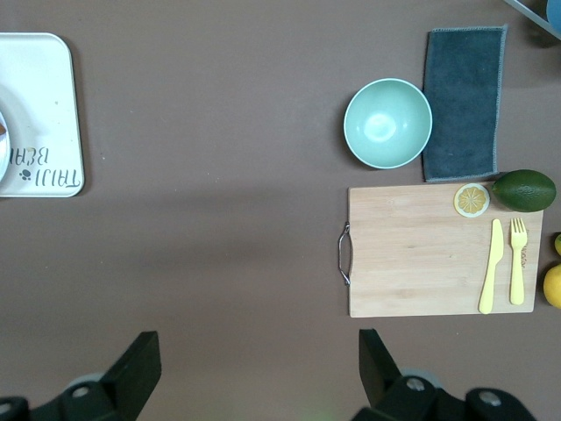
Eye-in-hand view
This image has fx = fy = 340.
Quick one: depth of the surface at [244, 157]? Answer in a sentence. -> From the look of it, the surface at [244, 157] is 57 cm from the camera.
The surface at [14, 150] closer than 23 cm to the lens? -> no
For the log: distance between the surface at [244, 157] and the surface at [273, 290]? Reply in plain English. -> Straight-line distance, the surface at [244, 157] to the surface at [273, 290]: 24 cm.
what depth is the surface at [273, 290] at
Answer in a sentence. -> The camera sees the surface at [273, 290] at a depth of 62 cm.
